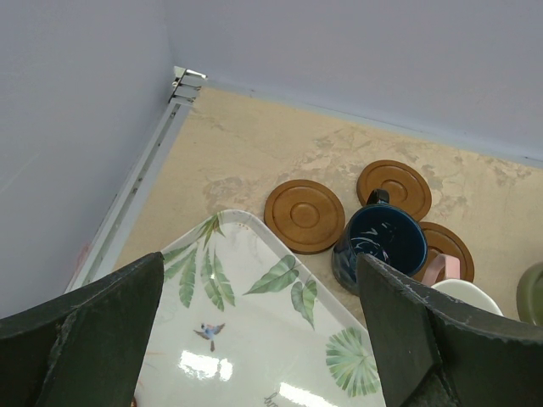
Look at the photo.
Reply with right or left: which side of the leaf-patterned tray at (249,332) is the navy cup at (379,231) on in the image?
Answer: right
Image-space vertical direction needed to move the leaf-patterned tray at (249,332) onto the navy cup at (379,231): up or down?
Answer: up
